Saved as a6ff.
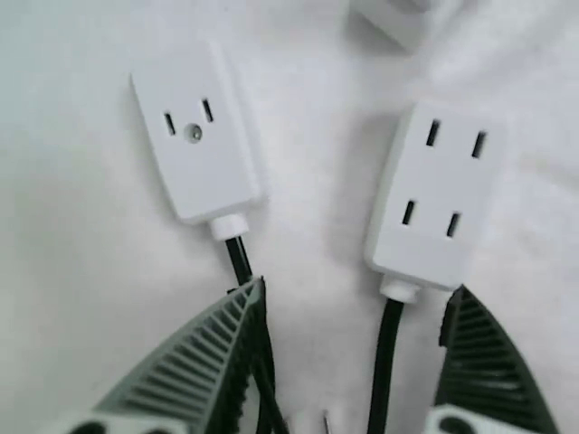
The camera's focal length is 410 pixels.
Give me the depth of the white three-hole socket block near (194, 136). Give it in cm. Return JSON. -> {"value_cm": 13.0}
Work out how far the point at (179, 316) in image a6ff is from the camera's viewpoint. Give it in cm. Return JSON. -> {"value_cm": 14.0}
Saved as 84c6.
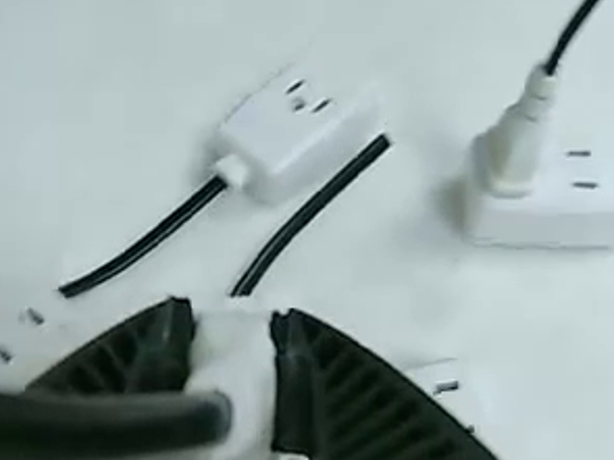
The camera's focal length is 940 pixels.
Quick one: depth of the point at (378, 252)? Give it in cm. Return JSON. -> {"value_cm": 28.5}
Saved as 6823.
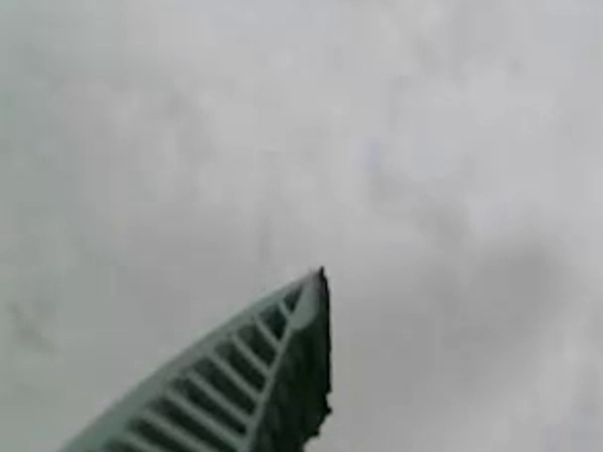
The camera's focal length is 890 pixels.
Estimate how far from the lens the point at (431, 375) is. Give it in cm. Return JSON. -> {"value_cm": 16.3}
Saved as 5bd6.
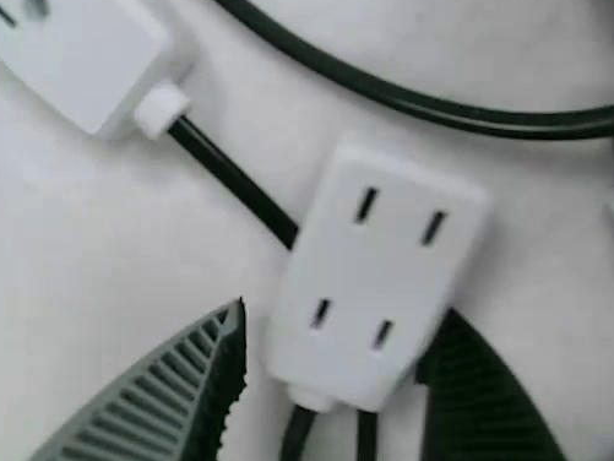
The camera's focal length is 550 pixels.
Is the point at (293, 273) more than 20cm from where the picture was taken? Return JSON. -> {"value": false}
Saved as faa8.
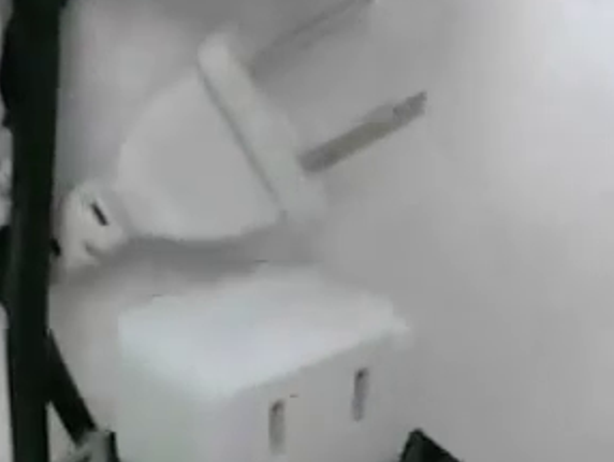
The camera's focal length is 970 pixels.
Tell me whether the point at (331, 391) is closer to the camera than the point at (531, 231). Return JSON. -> {"value": true}
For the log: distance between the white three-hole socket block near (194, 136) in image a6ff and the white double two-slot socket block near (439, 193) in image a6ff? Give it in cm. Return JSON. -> {"value_cm": 7.6}
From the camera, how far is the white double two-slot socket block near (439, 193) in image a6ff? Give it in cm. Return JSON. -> {"value_cm": 11.7}
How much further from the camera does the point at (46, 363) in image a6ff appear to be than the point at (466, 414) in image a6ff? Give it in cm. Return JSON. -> {"value_cm": 7.4}
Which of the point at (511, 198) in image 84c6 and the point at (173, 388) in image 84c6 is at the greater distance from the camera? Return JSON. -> {"value": "point at (511, 198) in image 84c6"}
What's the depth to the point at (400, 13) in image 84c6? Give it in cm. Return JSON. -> {"value_cm": 34.8}
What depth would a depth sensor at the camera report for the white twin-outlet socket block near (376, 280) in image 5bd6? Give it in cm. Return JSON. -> {"value_cm": 11.4}
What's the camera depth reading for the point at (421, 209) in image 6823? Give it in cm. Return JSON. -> {"value_cm": 16.6}
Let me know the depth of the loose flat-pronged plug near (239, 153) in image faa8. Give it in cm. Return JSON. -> {"value_cm": 10.8}
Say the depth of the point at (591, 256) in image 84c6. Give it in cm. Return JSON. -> {"value_cm": 28.5}
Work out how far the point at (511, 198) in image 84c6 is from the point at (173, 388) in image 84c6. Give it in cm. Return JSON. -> {"value_cm": 17.7}
